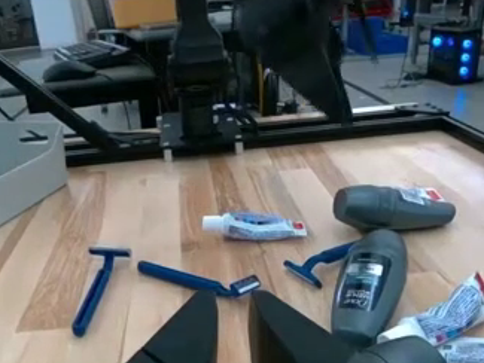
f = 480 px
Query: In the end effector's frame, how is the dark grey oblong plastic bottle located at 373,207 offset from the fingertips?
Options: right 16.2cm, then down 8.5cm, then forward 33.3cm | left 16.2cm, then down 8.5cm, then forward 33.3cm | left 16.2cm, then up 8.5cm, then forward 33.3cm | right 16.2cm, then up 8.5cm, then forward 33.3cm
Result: right 16.2cm, then down 8.5cm, then forward 33.3cm
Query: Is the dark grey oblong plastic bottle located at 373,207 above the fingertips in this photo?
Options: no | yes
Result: yes
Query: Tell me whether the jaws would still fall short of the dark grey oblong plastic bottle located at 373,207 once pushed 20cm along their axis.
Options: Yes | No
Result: Yes
